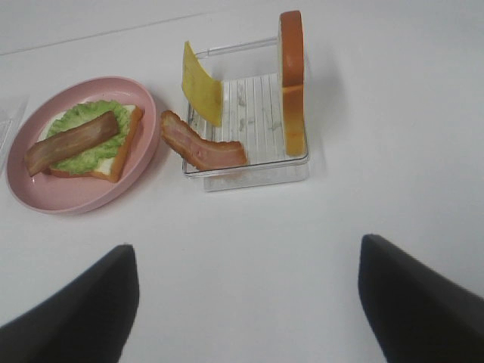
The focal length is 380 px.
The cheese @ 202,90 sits 37.6 cm from the gripper's fingertips.
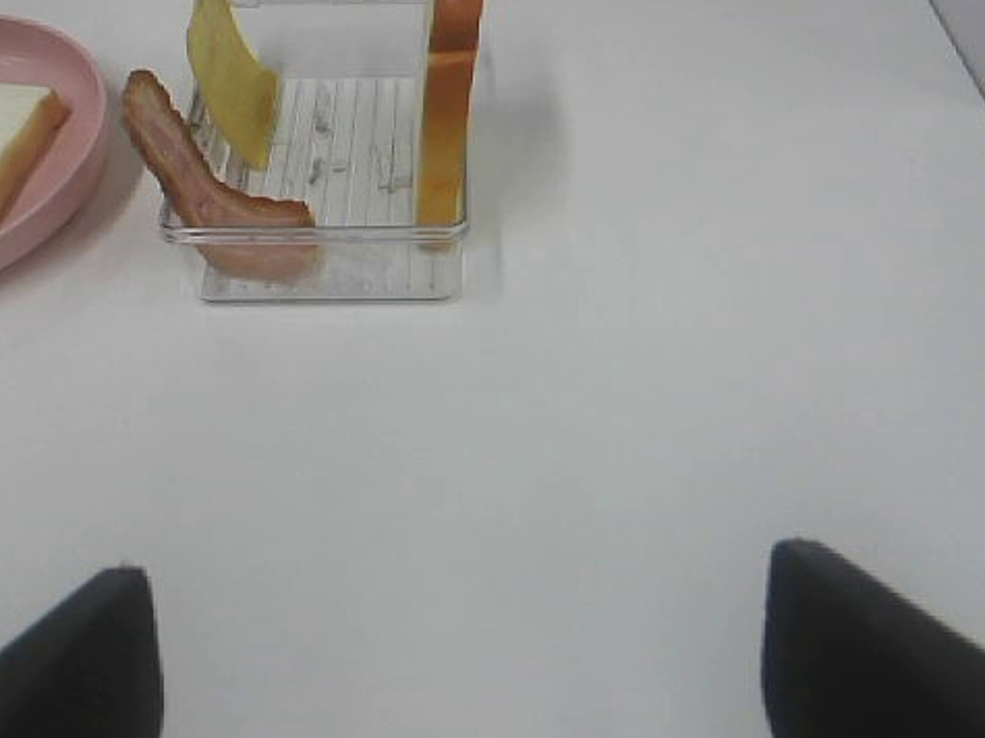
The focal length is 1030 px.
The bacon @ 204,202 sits 36.0 cm from the gripper's fingertips.
